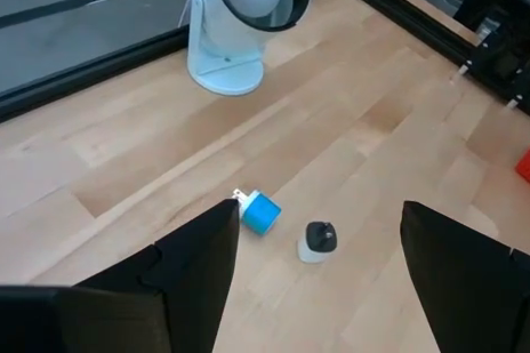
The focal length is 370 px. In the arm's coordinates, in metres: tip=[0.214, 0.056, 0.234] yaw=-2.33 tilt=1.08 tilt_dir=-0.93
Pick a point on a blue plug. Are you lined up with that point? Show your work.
Blue plug: pixel (259, 213)
Where the gripper would land, going straight down: below the image
Error right in the image ≈ 0.033 m
Error up in the image ≈ 0.132 m
Image right, in the arm's axes = (cos(yaw), sin(yaw)) = (cos(-2.33), sin(-2.33)) = (-0.688, -0.725)
Image up, in the arm's axes = (-sin(yaw), cos(yaw)) = (0.725, -0.688)
Move = error right × image right + error up × image up = 0.033 × (-0.688, -0.725) + 0.132 × (0.725, -0.688) = (0.073, -0.115) m
New position = tip + move = (0.214, 0.056) + (0.073, -0.115) = (0.287, -0.059) m
Distance to move = √(0.073² + (-0.115)²) = 0.136 m
Lined up (within 0.02 m)? 0.136 ≥ 0.02, so no
